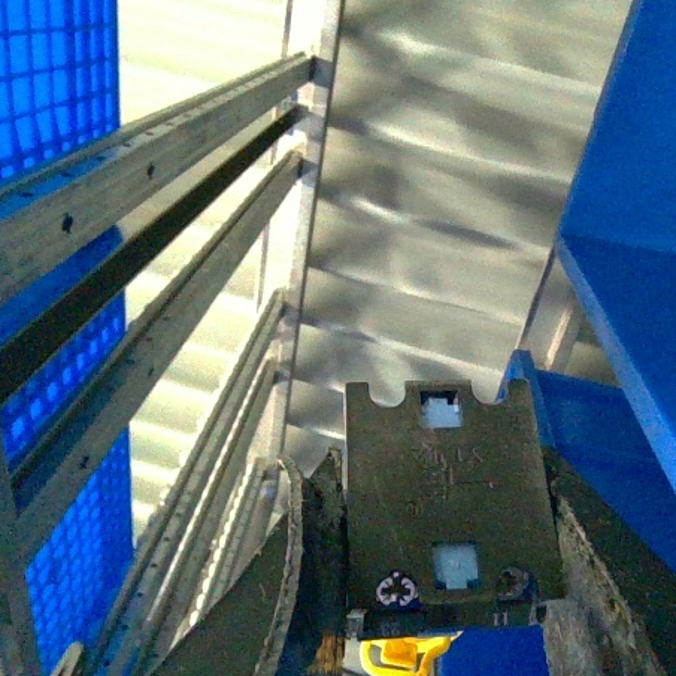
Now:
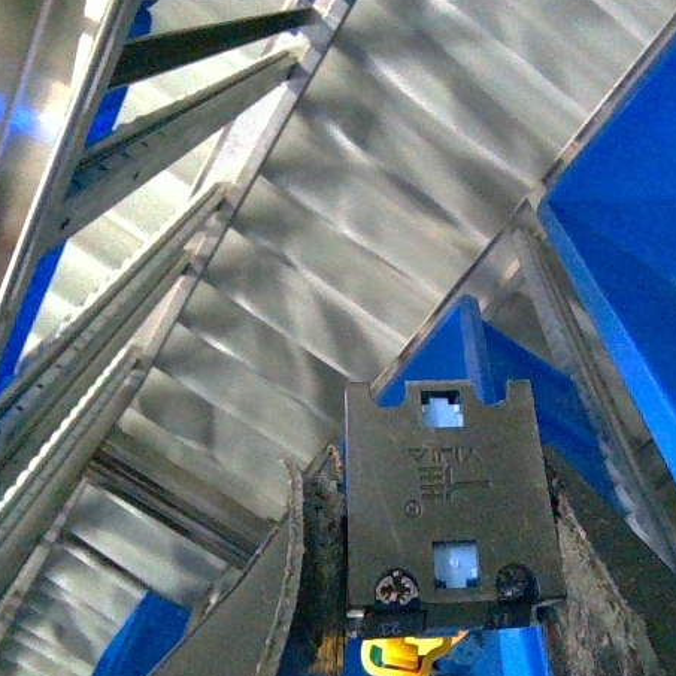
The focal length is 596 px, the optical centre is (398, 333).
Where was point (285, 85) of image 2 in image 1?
[300, 182]
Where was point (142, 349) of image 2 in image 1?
[266, 460]
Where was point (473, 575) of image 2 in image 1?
moved
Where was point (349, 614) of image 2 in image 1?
on the gripper
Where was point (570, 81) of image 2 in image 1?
[571, 63]
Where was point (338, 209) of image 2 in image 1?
[393, 272]
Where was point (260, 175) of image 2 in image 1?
[309, 269]
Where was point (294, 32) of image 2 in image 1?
[291, 132]
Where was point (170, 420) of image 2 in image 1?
hidden
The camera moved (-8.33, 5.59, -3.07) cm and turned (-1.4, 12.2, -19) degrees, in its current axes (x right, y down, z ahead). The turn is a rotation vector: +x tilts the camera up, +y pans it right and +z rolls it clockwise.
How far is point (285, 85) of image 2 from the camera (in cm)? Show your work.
Match in image 1: (300, 182)
Lens distortion: small
Corrected for the turn = (300, 182) rotated by (1.4, -12.2, 19) degrees = (226, 112)
Shift in x = 226 - 285 = -59 px
Pixels from centre = 226 - 398 = -172 px
Depth = (focal length * move right - pixels from centre * move ahead) / shift = (596 * (-8.33) - (-172) * (-3.07)) / (-59) = (-4964.68 - 528.04) / (-59) = -5492.72 / (-59) = 93.1 cm
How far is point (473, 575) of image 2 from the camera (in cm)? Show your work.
Match in image 1: it moved, so can't triangulate
Depth by eye ≈ 8.1 cm
